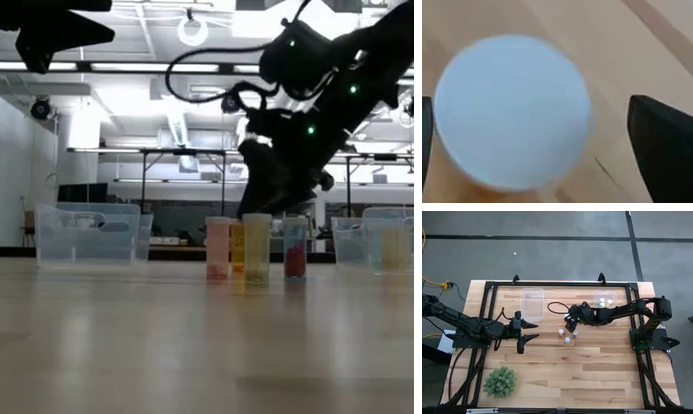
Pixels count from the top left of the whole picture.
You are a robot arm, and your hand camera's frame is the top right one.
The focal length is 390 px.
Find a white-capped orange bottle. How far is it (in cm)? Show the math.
Pixel: (510, 113)
Edge pixels: (491, 37), (533, 190)
Size in pixels = √((533 − 491)² + (190 − 37)²) = 159 px
True size ≈ 4.4 cm
Distance = focal length × true size ÷ size in pixels = 390 × 4.4 ÷ 159 = 10.8 cm
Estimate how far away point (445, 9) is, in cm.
19.3
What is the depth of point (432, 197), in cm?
15.7
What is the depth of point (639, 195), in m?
0.16
